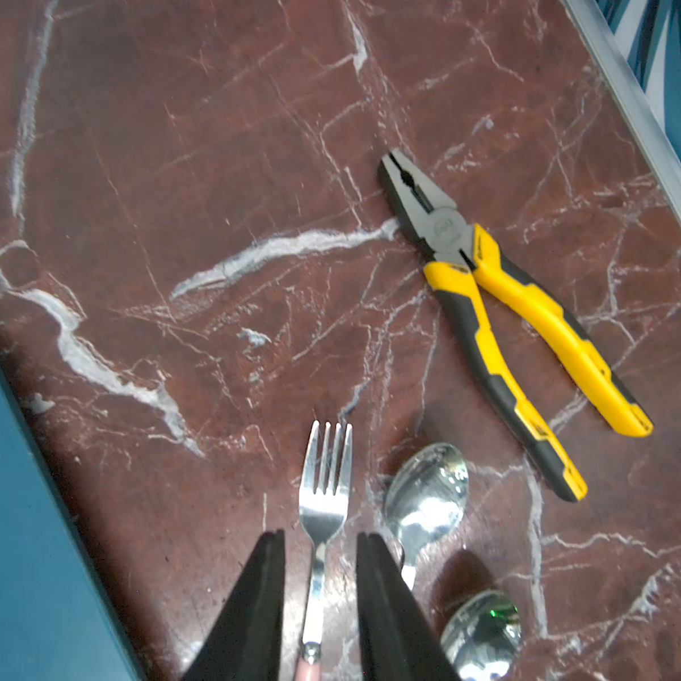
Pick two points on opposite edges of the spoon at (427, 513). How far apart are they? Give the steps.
Actual size ≈ 3.4 cm
Edges: (390, 486), (452, 531)
Size in the image = √((452 − 390)² + (531 − 486)²) = 77 px
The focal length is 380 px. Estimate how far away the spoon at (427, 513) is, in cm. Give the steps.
Distance = focal length × actual size ÷ size in the image = 380 × 3.4 ÷ 77 = 16.8 cm
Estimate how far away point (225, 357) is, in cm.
18.9
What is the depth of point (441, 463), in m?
0.170
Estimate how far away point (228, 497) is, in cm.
18.6
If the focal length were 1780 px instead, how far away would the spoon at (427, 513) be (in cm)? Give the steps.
Distance = focal length × actual size ÷ size in the image = 1780 × 3.4 ÷ 77 = 78.6 cm
